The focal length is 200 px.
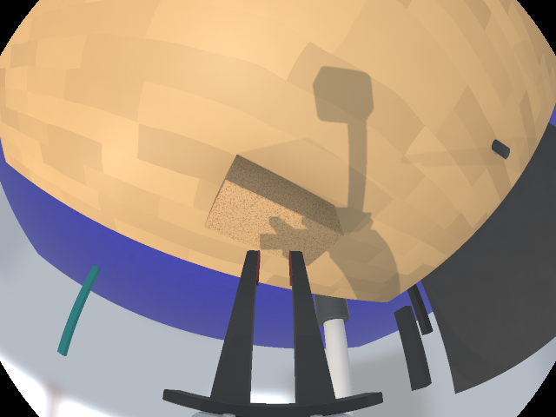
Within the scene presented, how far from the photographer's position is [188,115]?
156mm

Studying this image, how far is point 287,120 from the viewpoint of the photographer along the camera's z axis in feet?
0.533

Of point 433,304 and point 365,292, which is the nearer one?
point 365,292

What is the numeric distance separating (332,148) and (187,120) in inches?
5.56

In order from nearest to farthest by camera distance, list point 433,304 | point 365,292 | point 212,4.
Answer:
point 212,4, point 365,292, point 433,304

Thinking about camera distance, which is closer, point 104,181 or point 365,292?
point 104,181

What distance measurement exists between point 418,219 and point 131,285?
9.599ft

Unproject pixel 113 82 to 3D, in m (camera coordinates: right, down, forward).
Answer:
(-0.168, -0.129, 0.121)

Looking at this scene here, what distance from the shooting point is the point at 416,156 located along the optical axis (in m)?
0.179

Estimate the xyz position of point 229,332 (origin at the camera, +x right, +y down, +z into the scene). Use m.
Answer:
(-0.024, 0.060, 0.081)

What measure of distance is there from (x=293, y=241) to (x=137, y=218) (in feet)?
0.741

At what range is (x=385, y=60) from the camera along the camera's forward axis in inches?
4.73

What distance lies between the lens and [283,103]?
0.502 feet

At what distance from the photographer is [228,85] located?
0.463 feet

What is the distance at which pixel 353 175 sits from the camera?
0.197 meters

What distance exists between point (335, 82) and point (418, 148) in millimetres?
118

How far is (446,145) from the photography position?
16.6 centimetres
